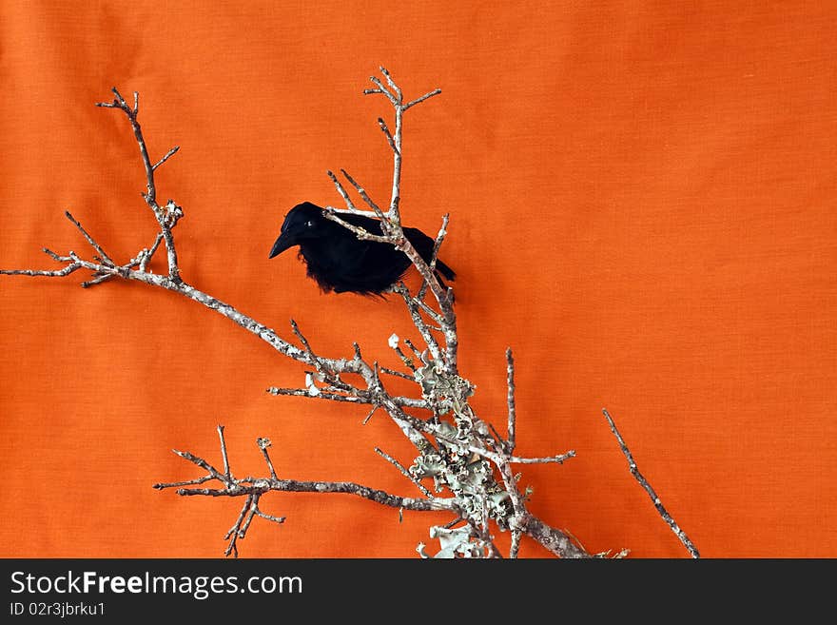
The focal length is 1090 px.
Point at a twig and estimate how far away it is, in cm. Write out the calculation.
Position in the image: (650, 490)
Edges: (602, 410), (693, 556)
Span in the image = √((693 − 602)² + (556 − 410)²) = 172 px
Real span ≈ 17.0 cm
Depth = focal length × real span / span in the image = 1090 × 17.0 / 172 = 107.7 cm
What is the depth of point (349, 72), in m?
1.315
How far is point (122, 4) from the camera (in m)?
1.369
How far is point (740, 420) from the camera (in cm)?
119.6
